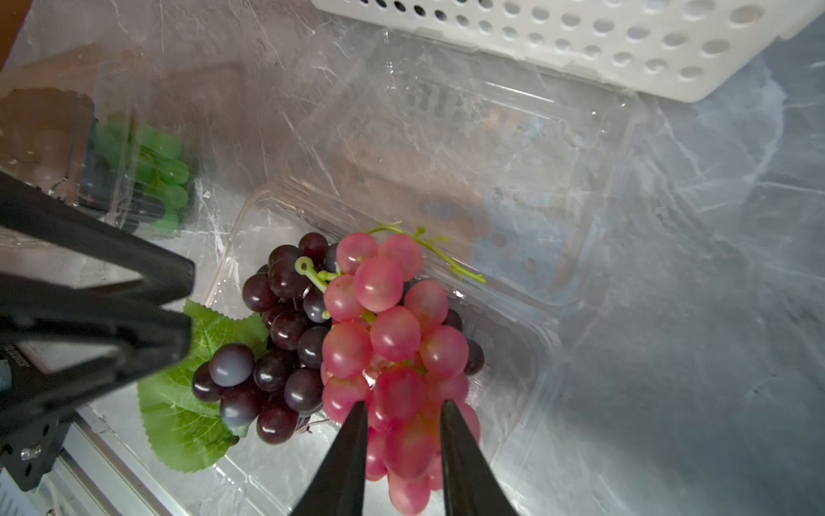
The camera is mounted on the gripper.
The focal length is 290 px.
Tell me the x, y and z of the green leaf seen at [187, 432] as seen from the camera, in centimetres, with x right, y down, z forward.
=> (-10.6, 8.3, 14.3)
